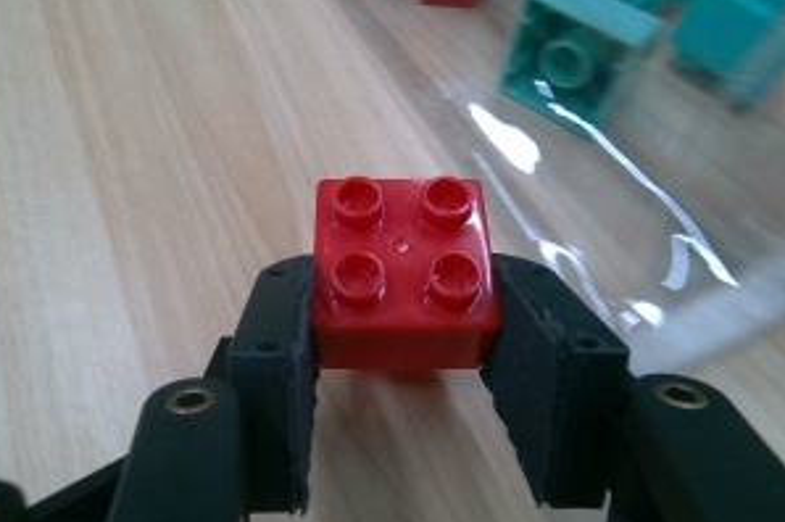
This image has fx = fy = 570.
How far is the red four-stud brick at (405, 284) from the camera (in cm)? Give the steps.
Actual size ≈ 3.1 cm
Edge pixels: (405, 180), (405, 370)
Size in pixels = 370 - 180 = 190 px
Depth = focal length * actual size / size in pixels = 570 * 3.1 / 190 = 9.3 cm
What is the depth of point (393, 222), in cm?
9.3
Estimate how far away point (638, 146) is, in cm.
16.0
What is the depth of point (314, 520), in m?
0.107
